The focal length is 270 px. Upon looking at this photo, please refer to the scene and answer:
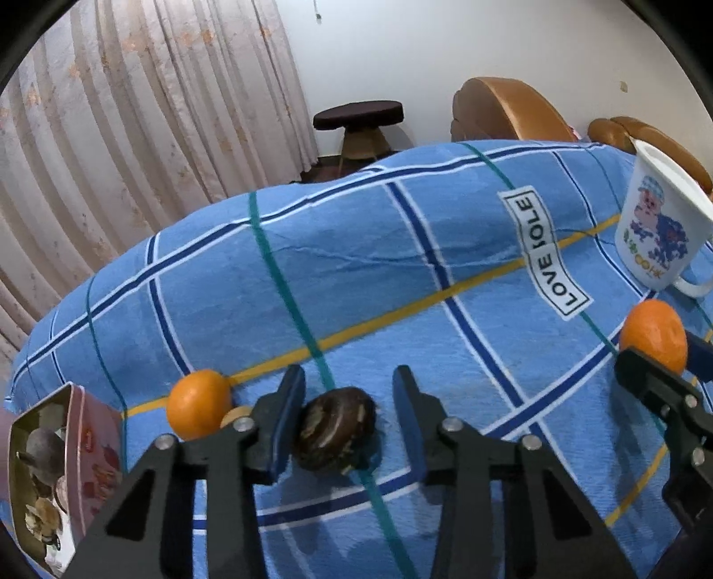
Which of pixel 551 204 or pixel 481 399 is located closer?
pixel 481 399

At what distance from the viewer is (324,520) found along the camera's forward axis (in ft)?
0.292

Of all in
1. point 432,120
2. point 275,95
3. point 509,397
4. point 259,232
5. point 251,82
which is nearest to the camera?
point 509,397

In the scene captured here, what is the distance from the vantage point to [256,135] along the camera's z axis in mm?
1392

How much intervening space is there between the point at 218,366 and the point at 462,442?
0.421 feet

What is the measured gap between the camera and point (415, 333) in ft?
0.454

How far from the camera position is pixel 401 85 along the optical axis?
1571mm

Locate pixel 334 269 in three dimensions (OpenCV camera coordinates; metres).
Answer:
(-0.007, -0.018, 0.136)

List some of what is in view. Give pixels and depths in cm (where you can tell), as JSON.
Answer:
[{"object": "mug", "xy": [655, 222]}, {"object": "dark brown fruit", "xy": [337, 434], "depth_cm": 8.9}, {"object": "loose orange", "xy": [198, 408], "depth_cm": 10.7}, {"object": "tin", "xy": [84, 445]}]

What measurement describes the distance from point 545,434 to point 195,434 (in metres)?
0.165

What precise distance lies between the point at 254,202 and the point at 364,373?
0.120m

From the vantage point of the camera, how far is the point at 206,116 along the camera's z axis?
966 millimetres

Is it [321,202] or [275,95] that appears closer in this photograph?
[321,202]

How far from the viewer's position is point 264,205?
0.490ft

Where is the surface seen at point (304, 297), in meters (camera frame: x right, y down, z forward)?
(-0.023, -0.004, 0.137)

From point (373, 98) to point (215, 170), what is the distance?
1.423 metres

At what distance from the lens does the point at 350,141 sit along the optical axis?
157.3 centimetres

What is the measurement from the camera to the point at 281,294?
13.6cm
